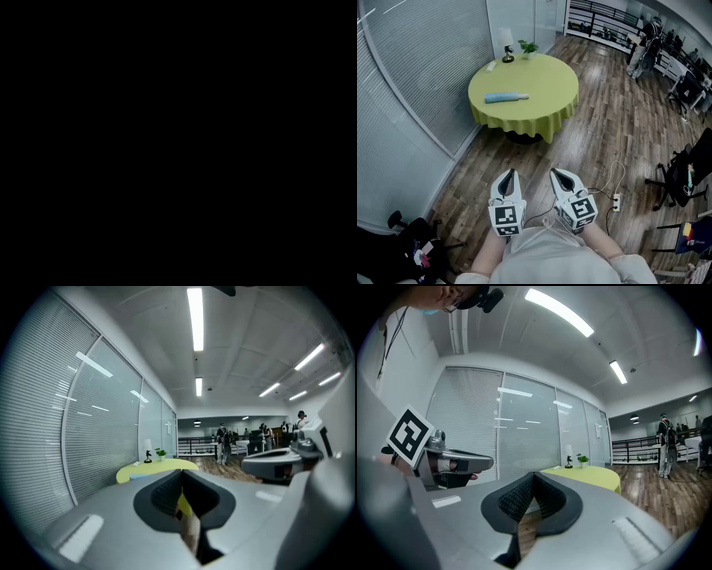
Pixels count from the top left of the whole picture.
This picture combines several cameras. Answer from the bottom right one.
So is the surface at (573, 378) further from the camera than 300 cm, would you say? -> No
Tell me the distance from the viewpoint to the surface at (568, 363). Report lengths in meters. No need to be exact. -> The surface at (568, 363) sits about 2.14 m away.
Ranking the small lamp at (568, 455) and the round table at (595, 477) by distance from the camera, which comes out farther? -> The small lamp, I'd say.
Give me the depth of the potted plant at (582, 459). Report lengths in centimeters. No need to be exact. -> It's about 113 cm away.
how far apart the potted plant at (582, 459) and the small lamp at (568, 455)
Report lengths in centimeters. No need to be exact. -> About 24 cm.
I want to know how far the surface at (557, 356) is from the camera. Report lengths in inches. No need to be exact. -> The depth is 76 in.
